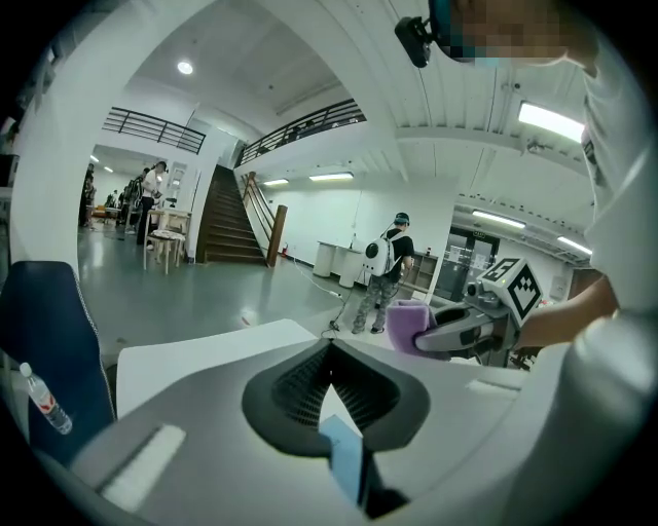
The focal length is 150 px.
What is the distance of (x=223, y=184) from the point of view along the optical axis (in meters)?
3.975

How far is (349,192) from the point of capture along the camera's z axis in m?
3.519

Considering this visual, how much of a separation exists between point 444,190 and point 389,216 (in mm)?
1209

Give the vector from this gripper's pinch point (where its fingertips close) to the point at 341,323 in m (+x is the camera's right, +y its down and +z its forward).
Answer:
(0.169, 0.767, 1.879)

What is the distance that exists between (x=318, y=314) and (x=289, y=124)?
15.309 ft

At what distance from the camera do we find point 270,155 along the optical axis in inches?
136.49

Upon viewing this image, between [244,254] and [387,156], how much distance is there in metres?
3.350

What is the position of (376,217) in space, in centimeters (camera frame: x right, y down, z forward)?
(101.7, -94.4, 313.4)

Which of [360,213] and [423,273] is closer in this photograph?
[423,273]

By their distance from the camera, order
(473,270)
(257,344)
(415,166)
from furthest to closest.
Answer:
(473,270)
(415,166)
(257,344)

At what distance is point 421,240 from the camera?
264.9cm

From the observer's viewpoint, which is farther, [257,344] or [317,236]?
[317,236]

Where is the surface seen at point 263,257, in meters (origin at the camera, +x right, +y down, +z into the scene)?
(-1.349, -0.094, 3.095)

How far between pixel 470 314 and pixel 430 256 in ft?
8.960

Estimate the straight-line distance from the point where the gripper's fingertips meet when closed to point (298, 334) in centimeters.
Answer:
51.2

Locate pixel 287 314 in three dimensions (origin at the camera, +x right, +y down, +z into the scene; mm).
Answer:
(-401, 518, 1445)

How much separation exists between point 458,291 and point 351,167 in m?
4.876

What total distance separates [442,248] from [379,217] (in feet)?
4.496

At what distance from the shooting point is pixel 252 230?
3492mm

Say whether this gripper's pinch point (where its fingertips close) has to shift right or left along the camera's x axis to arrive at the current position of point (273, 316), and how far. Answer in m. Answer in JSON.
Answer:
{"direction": "left", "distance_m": 0.512}

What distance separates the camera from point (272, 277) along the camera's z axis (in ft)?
7.824

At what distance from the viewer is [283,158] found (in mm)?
3217

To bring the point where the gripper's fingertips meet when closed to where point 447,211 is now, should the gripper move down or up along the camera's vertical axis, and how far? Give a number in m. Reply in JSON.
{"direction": "up", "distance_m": 0.995}

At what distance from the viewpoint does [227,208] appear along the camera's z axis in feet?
11.073

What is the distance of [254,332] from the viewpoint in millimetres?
485

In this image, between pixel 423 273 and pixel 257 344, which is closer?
pixel 257 344

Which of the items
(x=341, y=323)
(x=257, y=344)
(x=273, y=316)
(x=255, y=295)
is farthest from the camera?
(x=341, y=323)
